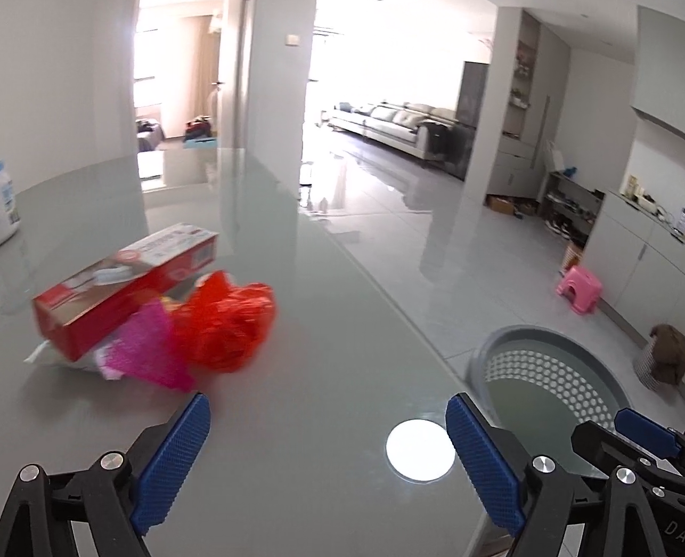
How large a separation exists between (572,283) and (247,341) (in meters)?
2.352

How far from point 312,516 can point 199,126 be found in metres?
4.107

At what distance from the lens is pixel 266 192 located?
0.619 m

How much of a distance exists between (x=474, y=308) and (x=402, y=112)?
454.5cm

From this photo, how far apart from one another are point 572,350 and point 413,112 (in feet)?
18.126

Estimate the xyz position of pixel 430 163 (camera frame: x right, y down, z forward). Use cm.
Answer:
(130.9, -172.1, 453.6)

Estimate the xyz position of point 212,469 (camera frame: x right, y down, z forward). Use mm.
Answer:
(-85, 125, 177)

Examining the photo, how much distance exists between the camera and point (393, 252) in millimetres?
2103

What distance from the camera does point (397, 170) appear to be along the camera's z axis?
399.0 cm

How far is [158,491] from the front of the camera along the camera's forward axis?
2.40 inches

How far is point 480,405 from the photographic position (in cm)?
26.9

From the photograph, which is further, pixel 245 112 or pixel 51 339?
pixel 245 112

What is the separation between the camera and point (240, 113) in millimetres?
2053

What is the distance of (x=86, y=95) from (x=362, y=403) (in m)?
2.216

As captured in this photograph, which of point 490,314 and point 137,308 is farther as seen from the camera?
point 490,314

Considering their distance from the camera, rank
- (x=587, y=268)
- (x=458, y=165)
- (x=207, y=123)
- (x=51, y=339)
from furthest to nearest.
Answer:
(x=458, y=165)
(x=207, y=123)
(x=587, y=268)
(x=51, y=339)

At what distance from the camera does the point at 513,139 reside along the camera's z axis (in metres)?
3.059

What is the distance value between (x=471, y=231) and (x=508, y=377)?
242.8 centimetres

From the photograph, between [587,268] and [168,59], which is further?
[168,59]

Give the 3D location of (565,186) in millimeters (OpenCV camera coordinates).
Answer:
(2771, -1203, 3261)

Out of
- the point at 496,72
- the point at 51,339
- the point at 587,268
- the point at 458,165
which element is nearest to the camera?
the point at 51,339

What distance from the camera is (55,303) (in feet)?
0.553

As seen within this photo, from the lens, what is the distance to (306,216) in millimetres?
531
